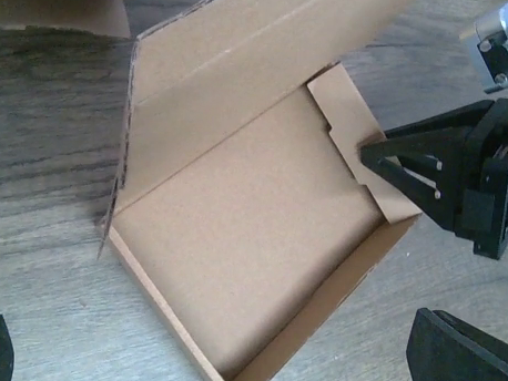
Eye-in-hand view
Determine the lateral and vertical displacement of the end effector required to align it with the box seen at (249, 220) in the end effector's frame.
Go 2.8 cm right and 8.1 cm down.
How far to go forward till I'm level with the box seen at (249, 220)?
Around 19.0 cm to go.
